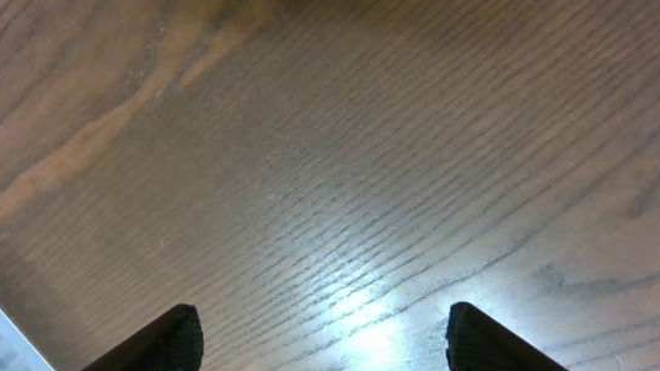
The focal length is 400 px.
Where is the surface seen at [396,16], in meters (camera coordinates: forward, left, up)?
(0.181, -0.030, 0.076)

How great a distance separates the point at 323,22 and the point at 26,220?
20.2cm

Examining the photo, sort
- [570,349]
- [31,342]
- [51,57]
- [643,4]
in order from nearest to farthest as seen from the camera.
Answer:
[643,4], [51,57], [570,349], [31,342]

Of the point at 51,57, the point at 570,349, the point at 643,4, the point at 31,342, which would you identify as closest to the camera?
the point at 643,4

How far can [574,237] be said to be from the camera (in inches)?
7.95

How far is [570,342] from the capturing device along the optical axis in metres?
0.217

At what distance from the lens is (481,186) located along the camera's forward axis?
19.9 centimetres

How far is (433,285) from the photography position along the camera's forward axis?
0.705 feet

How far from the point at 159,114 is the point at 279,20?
78 mm

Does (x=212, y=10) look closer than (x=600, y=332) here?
Yes

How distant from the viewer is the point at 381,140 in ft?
0.645

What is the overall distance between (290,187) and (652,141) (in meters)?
0.171

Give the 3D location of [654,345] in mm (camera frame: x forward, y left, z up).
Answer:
(214, -172, -85)

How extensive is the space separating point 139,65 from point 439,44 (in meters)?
0.145

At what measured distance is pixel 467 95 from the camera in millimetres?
188

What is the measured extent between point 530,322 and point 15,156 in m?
0.296

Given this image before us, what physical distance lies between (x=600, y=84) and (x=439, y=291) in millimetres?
125

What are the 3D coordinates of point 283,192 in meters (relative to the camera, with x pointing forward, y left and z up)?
(0.207, 0.024, -0.004)

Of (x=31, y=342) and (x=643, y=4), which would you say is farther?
(x=31, y=342)

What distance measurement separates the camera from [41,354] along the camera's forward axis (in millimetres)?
250

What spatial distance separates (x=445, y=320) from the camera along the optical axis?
220mm

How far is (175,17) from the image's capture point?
188 millimetres

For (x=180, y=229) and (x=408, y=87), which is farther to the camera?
(x=180, y=229)
